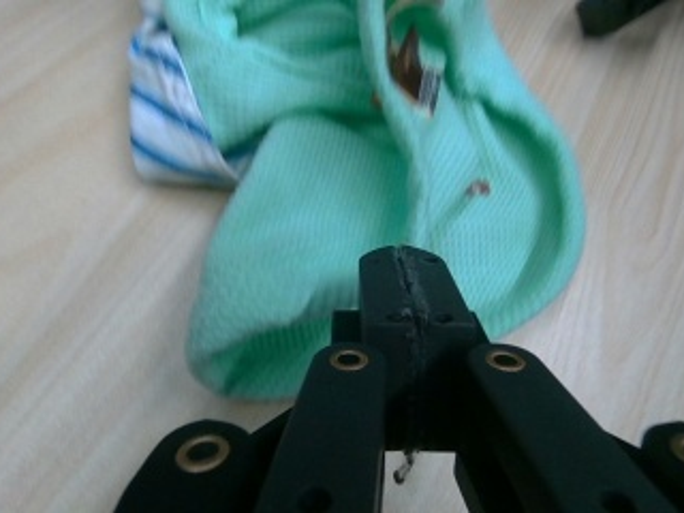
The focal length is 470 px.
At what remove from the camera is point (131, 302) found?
0.138m

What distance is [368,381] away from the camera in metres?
0.062

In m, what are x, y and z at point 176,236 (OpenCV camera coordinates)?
(-0.052, -0.006, 0.148)

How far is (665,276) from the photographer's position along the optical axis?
16.3 cm

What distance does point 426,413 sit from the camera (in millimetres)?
74

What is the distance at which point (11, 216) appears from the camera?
14.5 centimetres

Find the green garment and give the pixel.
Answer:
(321,201)

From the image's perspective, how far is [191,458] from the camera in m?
0.056

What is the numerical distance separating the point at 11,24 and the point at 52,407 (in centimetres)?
14.5

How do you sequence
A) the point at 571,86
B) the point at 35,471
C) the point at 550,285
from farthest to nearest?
the point at 571,86 > the point at 550,285 > the point at 35,471

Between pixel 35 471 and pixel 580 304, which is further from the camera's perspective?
pixel 580 304

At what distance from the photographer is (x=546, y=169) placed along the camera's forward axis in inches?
6.59

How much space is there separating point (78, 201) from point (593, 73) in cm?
21.5

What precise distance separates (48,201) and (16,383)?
56mm

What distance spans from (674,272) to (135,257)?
18.6cm

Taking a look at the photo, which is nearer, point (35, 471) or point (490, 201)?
point (35, 471)

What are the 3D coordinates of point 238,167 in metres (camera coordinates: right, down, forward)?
(-0.033, -0.028, 0.149)

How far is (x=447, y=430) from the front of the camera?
0.242 feet
